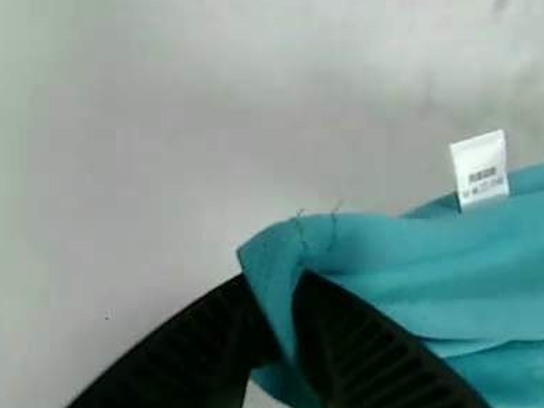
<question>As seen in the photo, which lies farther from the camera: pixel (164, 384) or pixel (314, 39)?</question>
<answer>pixel (314, 39)</answer>
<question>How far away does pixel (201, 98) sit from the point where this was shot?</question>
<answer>23.5 centimeters</answer>
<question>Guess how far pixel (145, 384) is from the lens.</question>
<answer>9.9 centimeters</answer>
